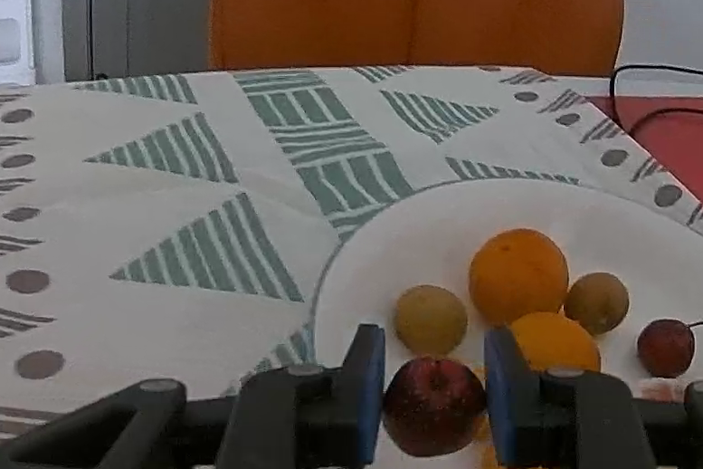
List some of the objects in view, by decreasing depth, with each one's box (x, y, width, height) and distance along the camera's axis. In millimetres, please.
1. orange fruit: [469, 228, 100, 99], 258 mm
2. orange fruit: [509, 311, 92, 60], 229 mm

